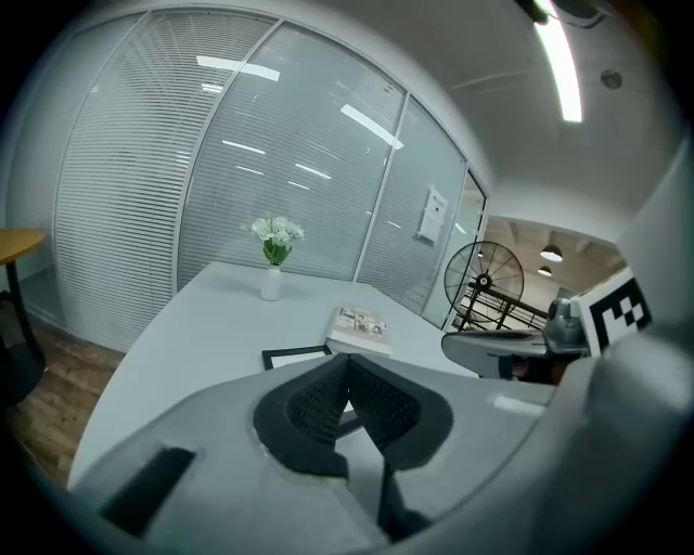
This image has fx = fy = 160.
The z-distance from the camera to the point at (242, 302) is 46.4 centimetres.
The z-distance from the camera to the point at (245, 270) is 74.1 centimetres.
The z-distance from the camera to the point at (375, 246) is 118.7 centimetres.
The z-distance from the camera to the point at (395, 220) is 120.8 centimetres.
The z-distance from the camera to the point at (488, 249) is 144.2 centimetres.
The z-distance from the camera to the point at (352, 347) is 38.3 centimetres.
